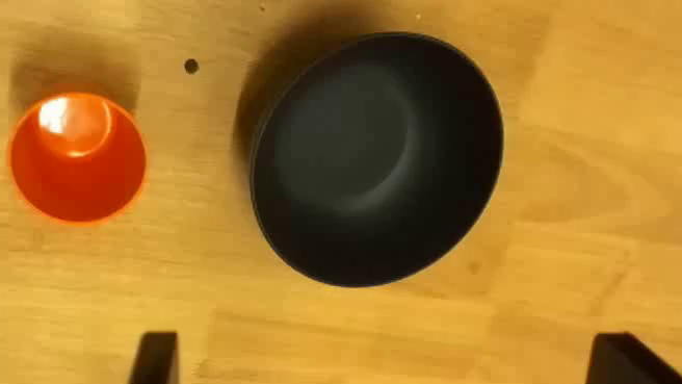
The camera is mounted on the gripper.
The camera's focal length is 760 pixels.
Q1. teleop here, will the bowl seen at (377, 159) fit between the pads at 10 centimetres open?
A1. no

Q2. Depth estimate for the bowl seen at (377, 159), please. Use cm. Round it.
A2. 56 centimetres from the camera.

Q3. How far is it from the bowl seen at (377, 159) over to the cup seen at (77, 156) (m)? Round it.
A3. That's roughly 0.22 metres.

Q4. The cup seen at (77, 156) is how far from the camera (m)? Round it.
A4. 0.50 metres, roughly.

